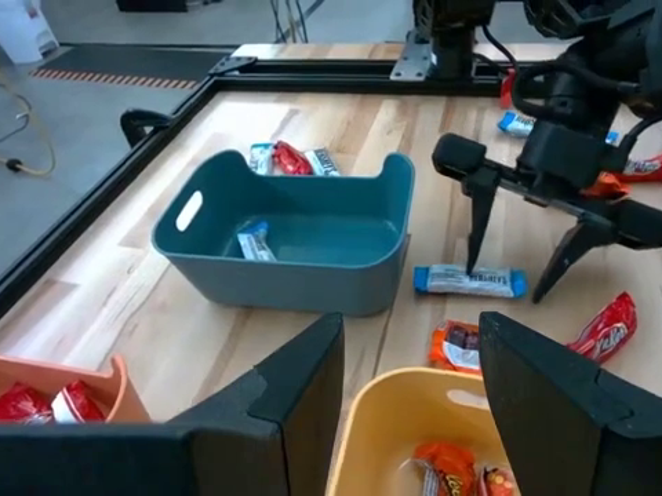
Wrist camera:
The point at (356, 98) — depth? No need to be exact.
641 mm from the camera.

With the point at (457, 179) as zero, what's the depth of the point at (424, 200)? No need to be exact.
Close to 97 mm.

In three-dimensional space, how far apart are the point at (59, 117) and the point at (424, 200)? No need to be exact.
Somewhere around 2908 mm.

Order the point at (254, 401) and the point at (95, 168) by distance to the camera: which is closest?
Looks like the point at (254, 401).

What distance is the point at (24, 28) from the camera at? No need to be exact.
Close to 3365 mm.

how about the point at (59, 117), is it farther than 6800 mm from the camera
Nope.

For the log: distance between the point at (24, 28) and the point at (356, 98)? No need to be exact.
Just about 3750 mm.

